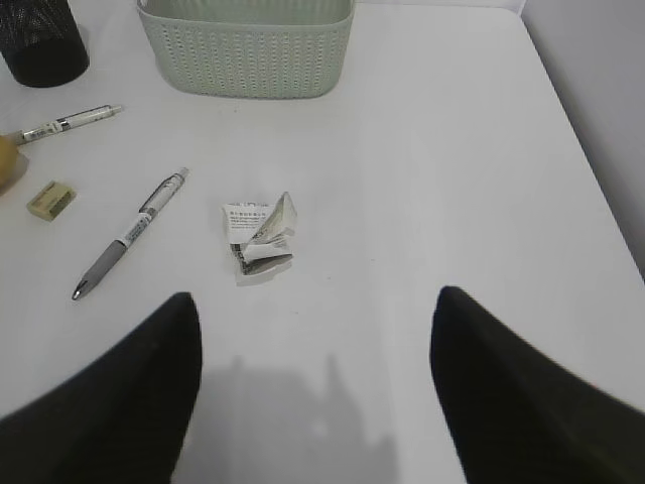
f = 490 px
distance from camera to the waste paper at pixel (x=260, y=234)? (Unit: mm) 392 mm
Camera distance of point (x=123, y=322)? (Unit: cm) 36.3 cm
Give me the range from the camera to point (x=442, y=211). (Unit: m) 0.439 m
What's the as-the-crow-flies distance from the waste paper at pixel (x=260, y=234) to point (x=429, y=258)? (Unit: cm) 14.0 cm
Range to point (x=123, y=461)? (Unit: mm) 77 mm
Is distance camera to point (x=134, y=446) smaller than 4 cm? No
